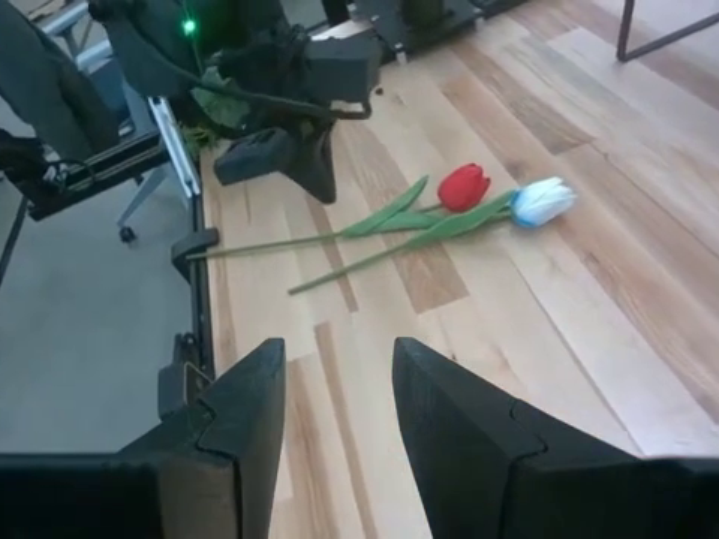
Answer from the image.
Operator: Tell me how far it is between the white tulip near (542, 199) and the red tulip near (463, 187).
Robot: 6.9 centimetres
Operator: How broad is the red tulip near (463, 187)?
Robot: 4.5 centimetres
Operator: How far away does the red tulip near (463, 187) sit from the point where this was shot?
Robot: 44.0 centimetres
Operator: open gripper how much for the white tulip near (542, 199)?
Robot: 3.4 centimetres
